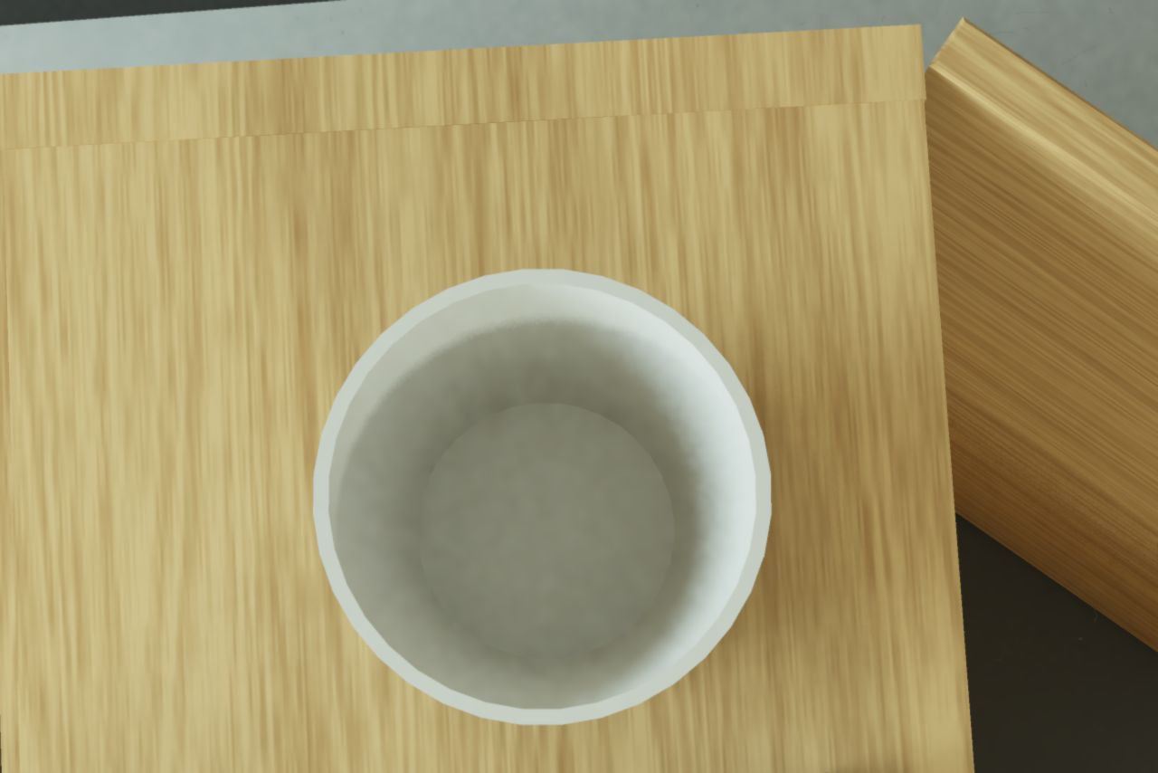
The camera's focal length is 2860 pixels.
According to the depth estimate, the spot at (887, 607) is 24.9 inches from the camera.
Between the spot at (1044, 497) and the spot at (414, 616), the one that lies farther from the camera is the spot at (1044, 497).
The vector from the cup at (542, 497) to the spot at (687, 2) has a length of 50.1 inches.
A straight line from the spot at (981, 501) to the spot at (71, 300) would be 20.7 inches long.
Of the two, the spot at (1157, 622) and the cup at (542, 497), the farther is the spot at (1157, 622).
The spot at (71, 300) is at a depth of 25.2 inches.
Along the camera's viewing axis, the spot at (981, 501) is 42.9 inches out.
